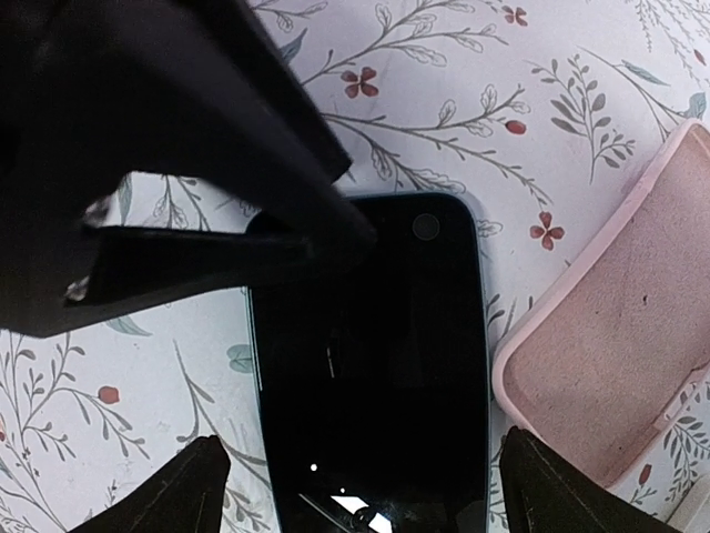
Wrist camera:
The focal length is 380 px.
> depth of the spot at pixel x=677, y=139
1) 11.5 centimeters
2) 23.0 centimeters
1) 11.5 centimeters
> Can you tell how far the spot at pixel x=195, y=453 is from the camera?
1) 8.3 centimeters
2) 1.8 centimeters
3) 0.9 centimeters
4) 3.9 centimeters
1) 8.3 centimeters
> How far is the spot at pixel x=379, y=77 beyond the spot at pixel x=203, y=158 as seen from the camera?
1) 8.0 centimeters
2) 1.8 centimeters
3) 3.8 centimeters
1) 8.0 centimeters
